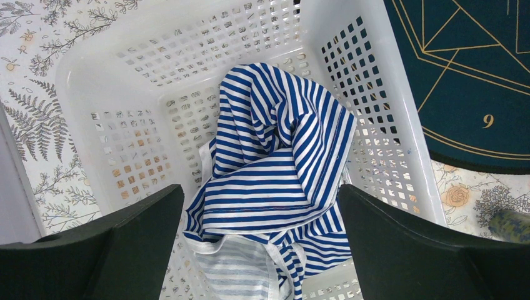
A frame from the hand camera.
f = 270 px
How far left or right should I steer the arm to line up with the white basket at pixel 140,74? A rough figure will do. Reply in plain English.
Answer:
123 mm left to line up with the white basket at pixel 140,74.
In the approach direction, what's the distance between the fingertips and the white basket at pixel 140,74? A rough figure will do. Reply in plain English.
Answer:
I'd say 149 mm.
